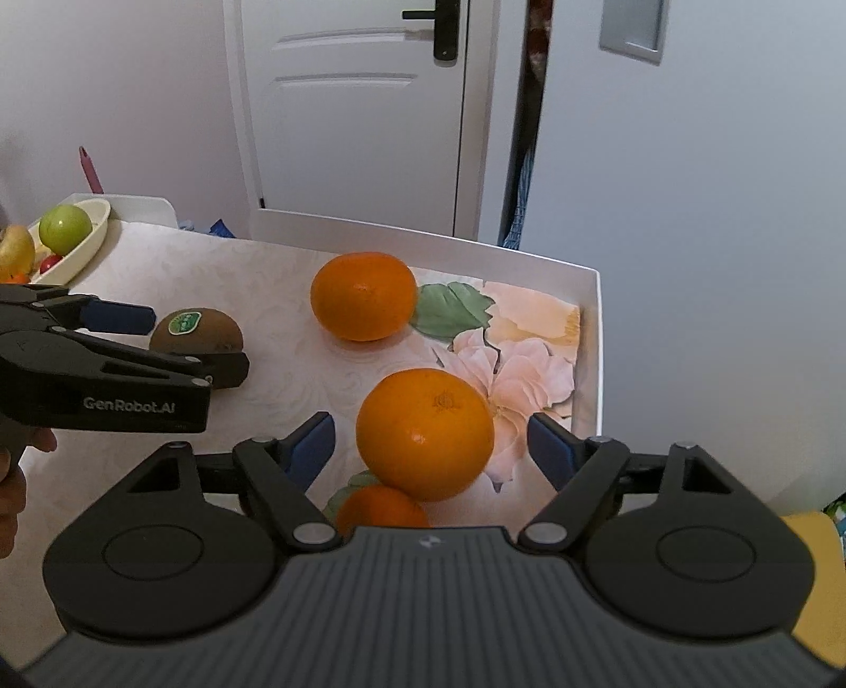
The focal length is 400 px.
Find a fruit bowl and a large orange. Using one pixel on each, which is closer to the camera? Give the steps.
Fruit bowl: at (98, 208), depth ≈ 34.5 cm
Large orange: at (424, 428), depth ≈ 14.9 cm
Comparison: 14.9 < 34.5
Closer to the camera: large orange
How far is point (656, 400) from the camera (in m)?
0.408
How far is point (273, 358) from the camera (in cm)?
22.8
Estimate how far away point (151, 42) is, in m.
0.696
